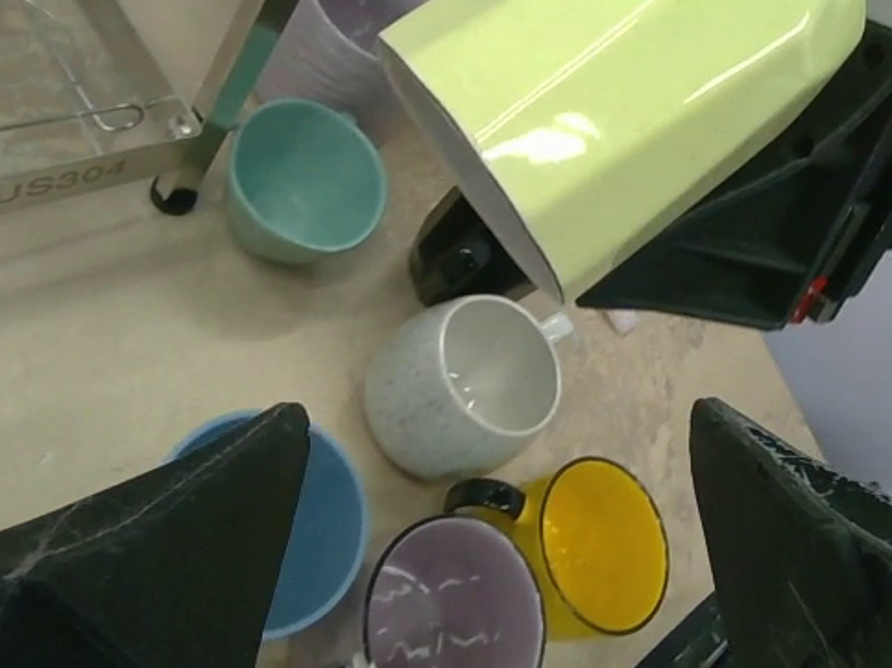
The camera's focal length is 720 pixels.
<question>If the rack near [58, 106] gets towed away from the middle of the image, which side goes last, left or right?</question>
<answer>Right.</answer>
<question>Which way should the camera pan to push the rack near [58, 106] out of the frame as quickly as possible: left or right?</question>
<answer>Right.</answer>
